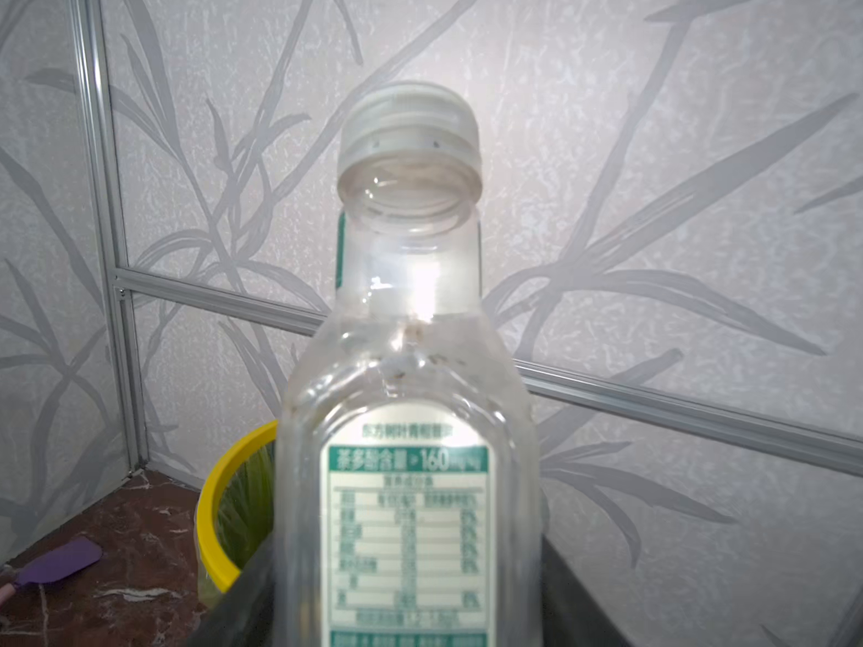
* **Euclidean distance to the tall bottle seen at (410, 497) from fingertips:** 1.5 in
